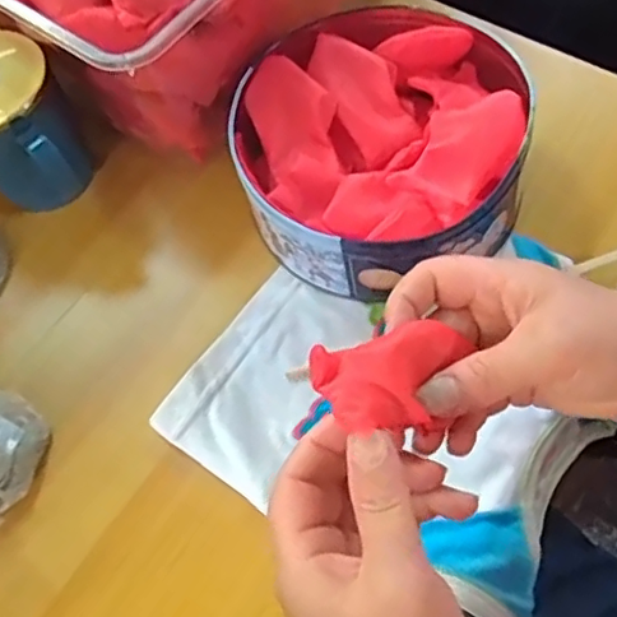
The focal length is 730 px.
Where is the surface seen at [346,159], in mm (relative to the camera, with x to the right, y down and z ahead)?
(26, -100, 481)

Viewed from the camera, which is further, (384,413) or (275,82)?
(275,82)

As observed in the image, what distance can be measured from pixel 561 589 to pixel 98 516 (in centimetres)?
27.5

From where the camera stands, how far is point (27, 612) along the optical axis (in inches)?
16.56

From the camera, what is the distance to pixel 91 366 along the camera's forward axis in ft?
1.582

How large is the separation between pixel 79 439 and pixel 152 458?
4.8 centimetres

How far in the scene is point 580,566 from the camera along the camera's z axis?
0.454 metres

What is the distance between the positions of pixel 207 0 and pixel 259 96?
0.244 ft

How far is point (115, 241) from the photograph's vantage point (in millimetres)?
517

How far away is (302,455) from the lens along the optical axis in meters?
0.318

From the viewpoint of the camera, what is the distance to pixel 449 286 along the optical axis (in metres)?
0.344

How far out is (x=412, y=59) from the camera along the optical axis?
47.9 cm

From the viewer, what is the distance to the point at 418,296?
13.51 inches

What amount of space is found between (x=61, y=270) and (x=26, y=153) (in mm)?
87

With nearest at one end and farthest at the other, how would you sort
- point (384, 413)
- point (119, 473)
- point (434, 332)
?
point (384, 413) < point (434, 332) < point (119, 473)

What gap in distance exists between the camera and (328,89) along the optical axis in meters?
0.477

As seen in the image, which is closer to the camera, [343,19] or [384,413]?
[384,413]

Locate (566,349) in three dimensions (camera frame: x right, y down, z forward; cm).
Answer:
(11.2, 1.8, 30.7)

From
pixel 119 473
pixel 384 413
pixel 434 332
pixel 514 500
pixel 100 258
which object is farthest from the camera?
pixel 100 258

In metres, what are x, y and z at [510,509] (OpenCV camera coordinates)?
(0.113, 0.112, 0.404)

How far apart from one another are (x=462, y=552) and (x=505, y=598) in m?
0.033

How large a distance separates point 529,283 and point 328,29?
25.6cm
